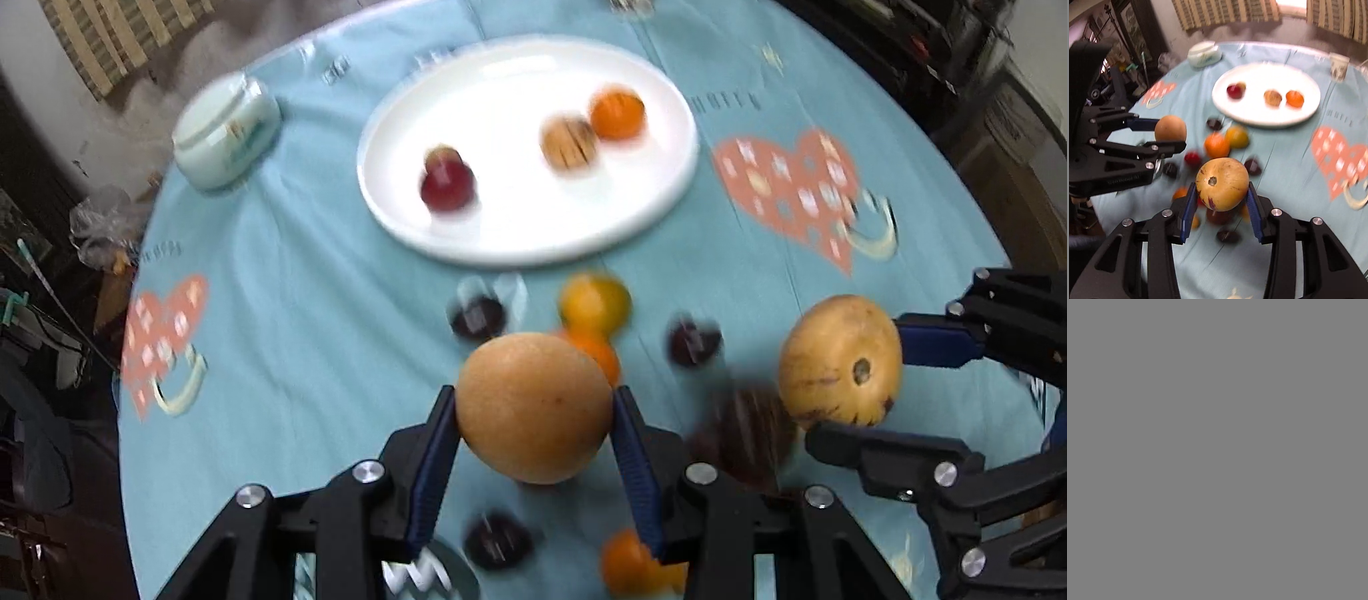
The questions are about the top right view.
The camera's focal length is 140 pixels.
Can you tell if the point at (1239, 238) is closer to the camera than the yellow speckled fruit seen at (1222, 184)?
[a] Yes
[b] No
[b]
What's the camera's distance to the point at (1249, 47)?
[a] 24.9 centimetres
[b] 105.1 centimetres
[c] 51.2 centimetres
[c]
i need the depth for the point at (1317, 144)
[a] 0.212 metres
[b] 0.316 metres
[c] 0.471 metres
[a]
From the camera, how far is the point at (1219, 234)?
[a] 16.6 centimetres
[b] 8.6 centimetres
[a]
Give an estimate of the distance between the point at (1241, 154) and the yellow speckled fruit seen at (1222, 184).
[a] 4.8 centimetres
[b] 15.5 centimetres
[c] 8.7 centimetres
[b]
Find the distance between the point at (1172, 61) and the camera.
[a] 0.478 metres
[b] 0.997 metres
[b]
